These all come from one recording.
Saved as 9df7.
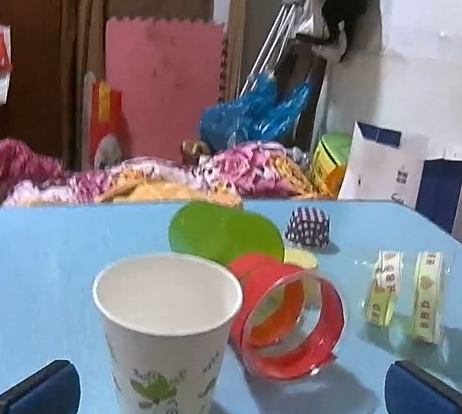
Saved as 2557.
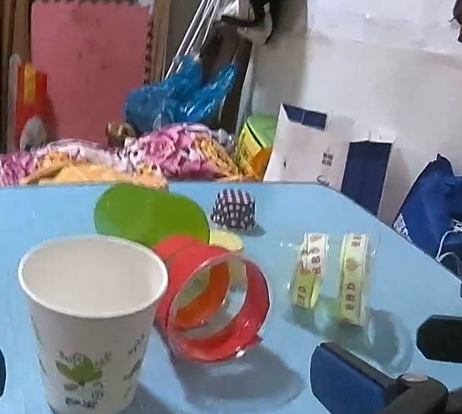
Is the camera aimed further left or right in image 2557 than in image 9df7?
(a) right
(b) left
(a) right
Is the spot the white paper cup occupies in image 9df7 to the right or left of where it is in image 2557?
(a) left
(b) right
(b) right
